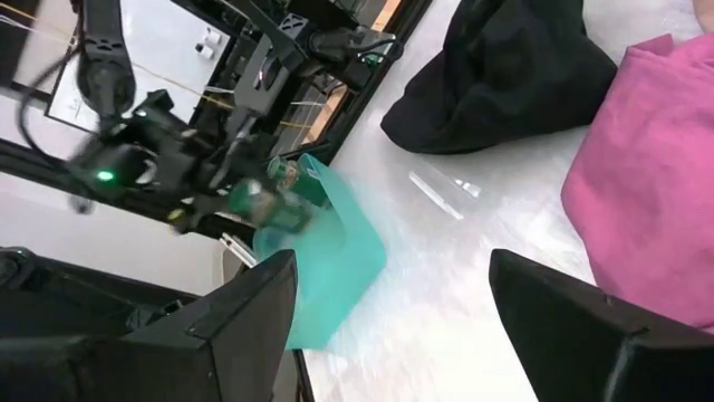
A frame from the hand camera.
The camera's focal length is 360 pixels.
(1) Could you work out the distance between point (664,256) and point (690,68) in millimeters?
Solution: 125 mm
(2) Give me the range from the camera to point (520,229). Answer in millimeters.
Solution: 311 mm
(3) depth check: point (512,190) vs point (75,103), which is farther
Solution: point (75,103)
